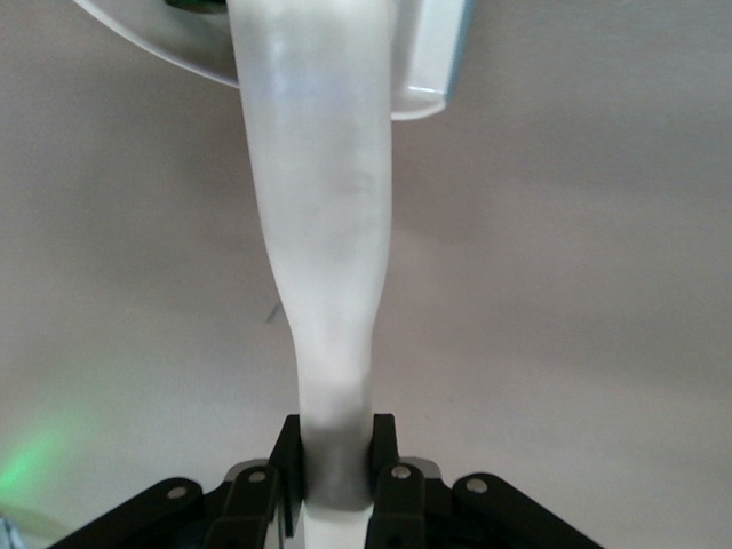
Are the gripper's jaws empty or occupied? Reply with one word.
Occupied
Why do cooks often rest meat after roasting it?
To help it keep its juices
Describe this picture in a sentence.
A black gripper holds a long, smooth white object that looks like a handle, above a pale surface with part of a white dish at the top and a green glow at the left.
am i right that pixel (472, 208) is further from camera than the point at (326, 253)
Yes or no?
yes
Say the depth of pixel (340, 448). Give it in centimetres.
14.0
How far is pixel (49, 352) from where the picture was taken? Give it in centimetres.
32.2
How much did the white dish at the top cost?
The photo can't show what it cost.
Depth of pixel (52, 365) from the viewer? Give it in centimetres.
32.8
